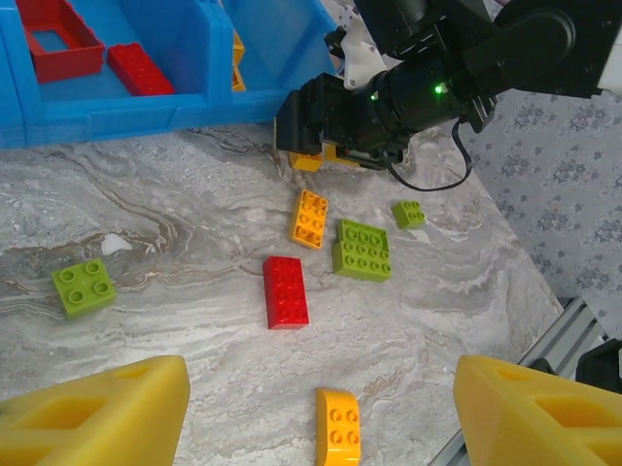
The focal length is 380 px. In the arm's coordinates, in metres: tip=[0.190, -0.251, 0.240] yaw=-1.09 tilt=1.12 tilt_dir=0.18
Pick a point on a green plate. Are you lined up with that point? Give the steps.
Green plate: at (362, 249)
Where the gripper would land if it went straight down: (151, 446)
Error right in the picture ≈ 0.169 m
Error up in the picture ≈ 0.192 m
Picture right, in the arm's axes = (cos(yaw), sin(yaw)) = (cos(-1.09), sin(-1.09)) = (0.462, -0.887)
Picture up, in the arm's axes = (-sin(yaw), cos(yaw)) = (0.887, 0.462)
Move = error right · picture right + error up · picture up = 0.169 · (0.462, -0.887) + 0.192 · (0.887, 0.462) = (0.248, -0.061) m
Goal = tip + move = (0.190, -0.251) + (0.248, -0.061) = (0.438, -0.312) m
Length of the move = √(0.248² + (-0.061)²) = 0.255 m
Lined up (within 0.02 m)? 0.255 ≥ 0.02, so no
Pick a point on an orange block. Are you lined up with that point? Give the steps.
Orange block: at (310, 218)
Where the gripper would land if it went straight down: (151, 446)
Error right in the picture ≈ 0.105 m
Error up in the picture ≈ 0.210 m
Picture right, in the arm's axes = (cos(yaw), sin(yaw)) = (cos(-1.09), sin(-1.09)) = (0.462, -0.887)
Picture up, in the arm's axes = (-sin(yaw), cos(yaw)) = (0.887, 0.462)
Move = error right · picture right + error up · picture up = 0.105 · (0.462, -0.887) + 0.210 · (0.887, 0.462) = (0.235, 0.004) m
Goal = tip + move = (0.190, -0.251) + (0.235, 0.004) = (0.425, -0.247) m
Length of the move = √(0.235² + 0.004²) = 0.235 m
Lined up (within 0.02 m)? 0.235 ≥ 0.02, so no
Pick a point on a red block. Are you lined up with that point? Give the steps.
Red block: at (286, 291)
Where the gripper would land if it went straight down: (151, 446)
Error right in the picture ≈ 0.083 m
Error up in the picture ≈ 0.125 m
Picture right, in the arm's axes = (cos(yaw), sin(yaw)) = (cos(-1.09), sin(-1.09)) = (0.462, -0.887)
Picture up, in the arm's axes = (-sin(yaw), cos(yaw)) = (0.887, 0.462)
Move = error right · picture right + error up · picture up = 0.083 · (0.462, -0.887) + 0.125 · (0.887, 0.462) = (0.149, -0.016) m
Goal = tip + move = (0.190, -0.251) + (0.149, -0.016) = (0.339, -0.267) m
Length of the move = √(0.149² + (-0.016)²) = 0.150 m
Lined up (within 0.02 m)? 0.150 ≥ 0.02, so no
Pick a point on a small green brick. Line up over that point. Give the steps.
Small green brick: at (408, 214)
Where the gripper would land if it went straight down: (151, 446)
Error right in the picture ≈ 0.246 m
Error up in the picture ≈ 0.268 m
Picture right, in the arm's axes = (cos(yaw), sin(yaw)) = (cos(-1.09), sin(-1.09)) = (0.462, -0.887)
Picture up, in the arm's axes = (-sin(yaw), cos(yaw)) = (0.887, 0.462)
Move = error right · picture right + error up · picture up = 0.246 · (0.462, -0.887) + 0.268 · (0.887, 0.462) = (0.351, -0.094) m
Goal = tip + move = (0.190, -0.251) + (0.351, -0.094) = (0.541, -0.345) m
Length of the move = √(0.351² + (-0.094)²) = 0.363 m
Lined up before moving (within 0.02 m)? 0.363 ≥ 0.02, so no
